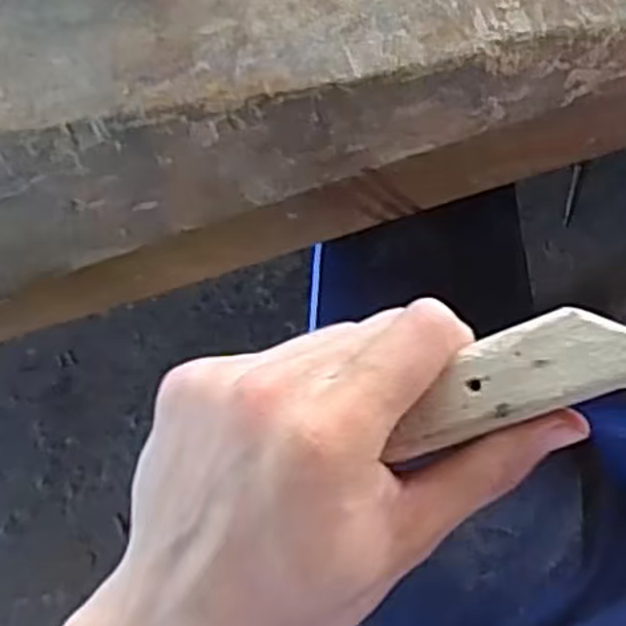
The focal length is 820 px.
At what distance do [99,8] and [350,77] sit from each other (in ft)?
0.386

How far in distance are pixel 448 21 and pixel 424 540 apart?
203 mm

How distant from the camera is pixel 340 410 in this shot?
231 mm

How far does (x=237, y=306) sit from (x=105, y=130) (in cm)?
74.1

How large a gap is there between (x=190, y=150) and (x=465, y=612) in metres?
0.267

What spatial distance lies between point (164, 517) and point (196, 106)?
17.5 centimetres

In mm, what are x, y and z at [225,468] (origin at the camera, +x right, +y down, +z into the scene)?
(-22, 41, 247)

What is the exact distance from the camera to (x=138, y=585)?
26.6cm

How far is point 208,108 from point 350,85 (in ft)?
0.203

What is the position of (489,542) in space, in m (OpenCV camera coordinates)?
(0.094, 0.118, 0.440)

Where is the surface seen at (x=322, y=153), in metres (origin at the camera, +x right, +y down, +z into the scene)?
(0.005, -0.072, 0.367)

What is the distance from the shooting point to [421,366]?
0.238 metres

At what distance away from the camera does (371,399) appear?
23.3 cm

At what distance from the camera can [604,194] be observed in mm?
960

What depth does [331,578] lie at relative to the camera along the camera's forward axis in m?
0.241

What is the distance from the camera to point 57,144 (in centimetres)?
38.1

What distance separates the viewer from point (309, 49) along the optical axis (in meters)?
0.343

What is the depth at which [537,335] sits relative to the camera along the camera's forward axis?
0.744ft
